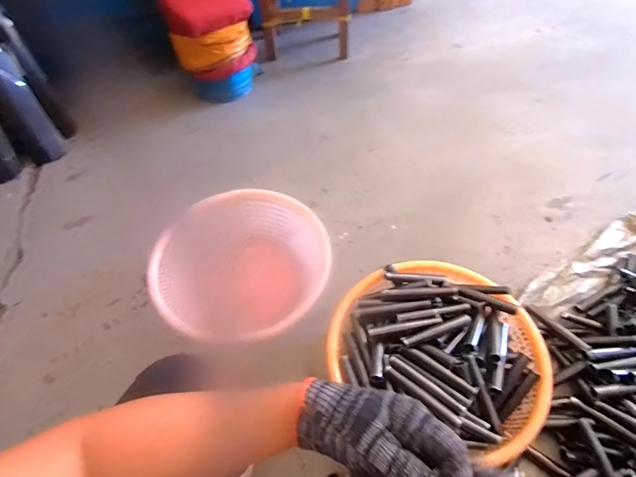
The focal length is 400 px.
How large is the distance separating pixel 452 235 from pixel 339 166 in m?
0.393

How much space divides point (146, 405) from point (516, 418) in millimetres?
648

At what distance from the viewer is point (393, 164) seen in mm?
1221

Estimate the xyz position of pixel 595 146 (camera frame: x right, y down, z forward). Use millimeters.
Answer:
(878, -291, 1253)

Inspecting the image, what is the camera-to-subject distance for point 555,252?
1020mm

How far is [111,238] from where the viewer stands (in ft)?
3.628

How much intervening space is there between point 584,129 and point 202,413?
1.473 meters

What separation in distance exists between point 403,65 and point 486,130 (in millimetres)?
441

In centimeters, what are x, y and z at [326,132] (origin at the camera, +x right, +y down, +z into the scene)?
(2.8, -35.1, 130.8)

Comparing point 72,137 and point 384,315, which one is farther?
point 72,137

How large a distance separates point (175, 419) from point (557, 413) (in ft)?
2.555

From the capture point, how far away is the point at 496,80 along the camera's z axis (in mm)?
1480

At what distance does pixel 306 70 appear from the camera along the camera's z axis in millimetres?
1556

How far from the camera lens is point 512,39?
1.634 metres

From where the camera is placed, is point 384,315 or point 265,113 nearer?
point 384,315

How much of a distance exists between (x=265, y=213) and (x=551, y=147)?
36.84 inches

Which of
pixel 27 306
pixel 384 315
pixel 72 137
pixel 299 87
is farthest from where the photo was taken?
pixel 299 87

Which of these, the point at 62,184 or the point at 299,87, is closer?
the point at 62,184

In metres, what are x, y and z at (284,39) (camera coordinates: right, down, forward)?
(-0.134, -0.803, 1.601)

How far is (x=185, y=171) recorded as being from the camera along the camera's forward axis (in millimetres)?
1256

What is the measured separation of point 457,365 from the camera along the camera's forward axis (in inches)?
28.61

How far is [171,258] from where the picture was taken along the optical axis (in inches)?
36.33

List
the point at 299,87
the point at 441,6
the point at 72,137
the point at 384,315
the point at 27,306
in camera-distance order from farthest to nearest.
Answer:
the point at 441,6
the point at 299,87
the point at 72,137
the point at 27,306
the point at 384,315
